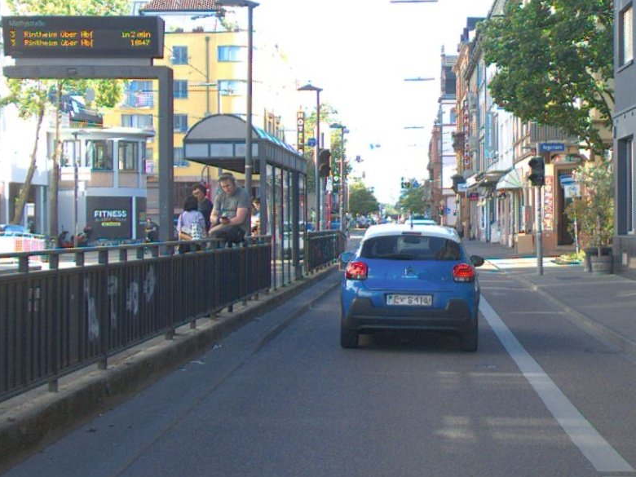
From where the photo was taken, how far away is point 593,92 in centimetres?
4654

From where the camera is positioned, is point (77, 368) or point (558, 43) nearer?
point (77, 368)

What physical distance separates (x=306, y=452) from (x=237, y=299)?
33.0 feet

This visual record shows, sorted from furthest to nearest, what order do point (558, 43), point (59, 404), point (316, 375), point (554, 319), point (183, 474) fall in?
point (558, 43) → point (554, 319) → point (316, 375) → point (59, 404) → point (183, 474)

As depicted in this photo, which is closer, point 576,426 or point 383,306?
point 576,426

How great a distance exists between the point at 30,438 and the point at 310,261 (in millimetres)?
22884

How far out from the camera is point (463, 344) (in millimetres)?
15672

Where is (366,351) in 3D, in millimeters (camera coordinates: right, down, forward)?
(563, 1245, 15158)

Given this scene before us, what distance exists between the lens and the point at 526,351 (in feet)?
51.5

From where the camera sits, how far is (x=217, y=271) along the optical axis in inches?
653

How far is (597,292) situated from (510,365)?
1061cm

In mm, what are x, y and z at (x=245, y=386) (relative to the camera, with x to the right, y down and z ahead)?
(-645, 1277, 12080)

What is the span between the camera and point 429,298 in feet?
50.2

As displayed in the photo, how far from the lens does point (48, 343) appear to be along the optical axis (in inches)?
364

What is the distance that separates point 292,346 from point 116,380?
5136mm

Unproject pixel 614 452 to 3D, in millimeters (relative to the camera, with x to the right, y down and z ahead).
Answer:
(2073, 1427, 9094)

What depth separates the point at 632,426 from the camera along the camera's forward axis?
10234 mm

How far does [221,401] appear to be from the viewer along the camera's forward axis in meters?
11.1

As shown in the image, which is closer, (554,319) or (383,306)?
(383,306)

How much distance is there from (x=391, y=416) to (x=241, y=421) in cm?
124

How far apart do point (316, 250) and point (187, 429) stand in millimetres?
22051

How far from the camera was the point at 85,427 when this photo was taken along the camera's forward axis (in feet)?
31.6

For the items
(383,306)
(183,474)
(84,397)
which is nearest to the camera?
(183,474)
